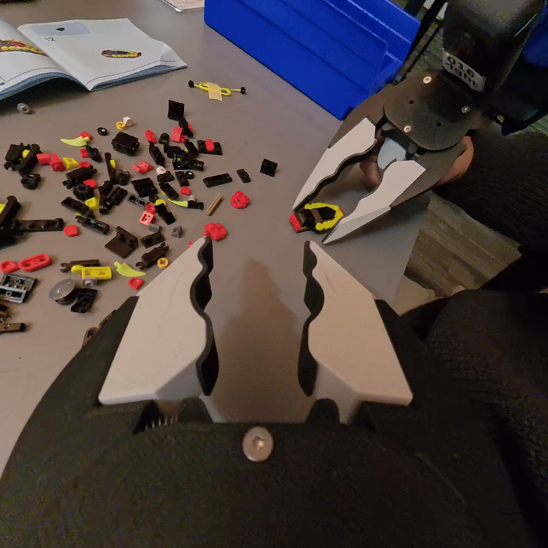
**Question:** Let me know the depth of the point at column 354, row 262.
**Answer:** The camera is 26.4 cm from the point at column 354, row 262.

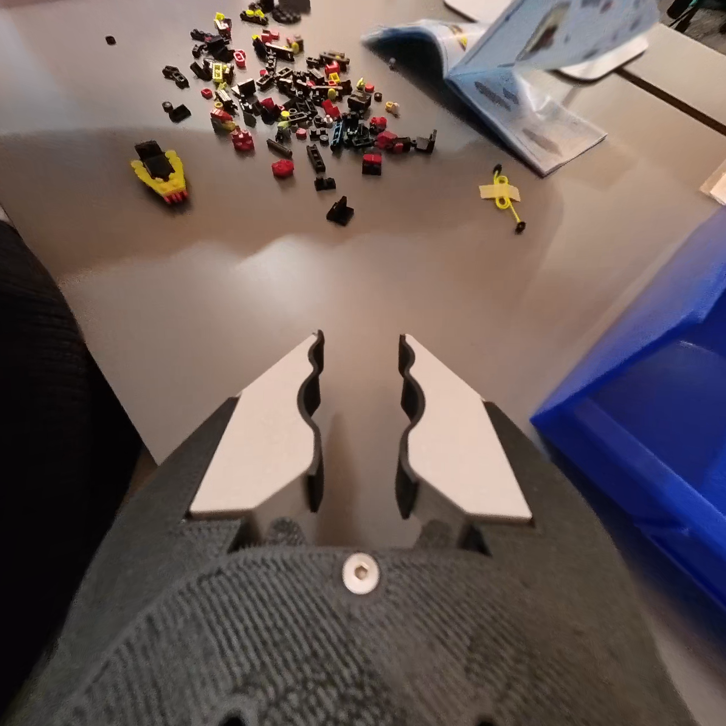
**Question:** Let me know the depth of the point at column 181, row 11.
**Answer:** The camera is 32.8 cm from the point at column 181, row 11.

